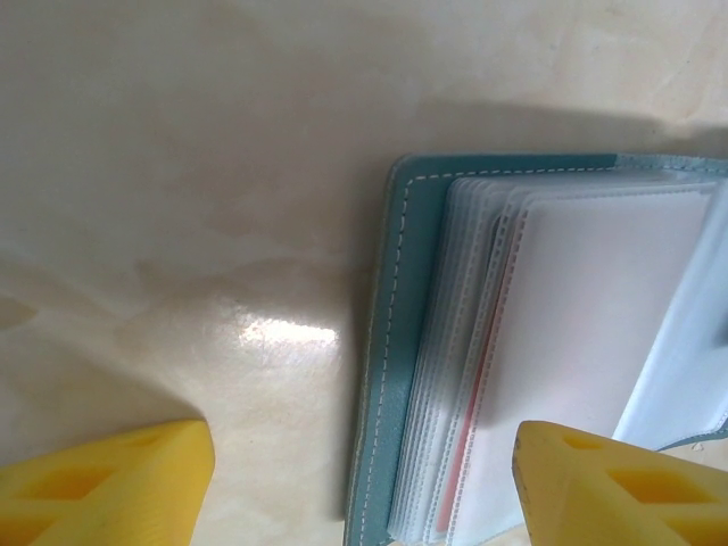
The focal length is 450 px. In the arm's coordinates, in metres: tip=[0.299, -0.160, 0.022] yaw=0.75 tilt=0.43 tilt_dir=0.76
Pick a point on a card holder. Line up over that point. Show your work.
Card holder: pixel (393, 341)
Where the gripper would land: (353, 427)
Gap right in the picture: about 0.008 m
Gap up in the picture: about 0.022 m
Picture right, in the arm's axes = (cos(yaw), sin(yaw)) = (cos(0.75), sin(0.75)) = (0.732, 0.682)
Picture up, in the arm's axes = (-sin(yaw), cos(yaw)) = (-0.682, 0.732)
Move = gap right * picture right + gap up * picture up = 0.008 * (0.732, 0.682) + 0.022 * (-0.682, 0.732) = (-0.009, 0.022) m
Goal = tip + move = (0.299, -0.160) + (-0.009, 0.022) = (0.290, -0.138) m
Length of the move = sqrt((-0.009)^2 + 0.022^2) = 0.024 m
Lined up already (within 0.02 m)? 0.024 >= 0.02, so no
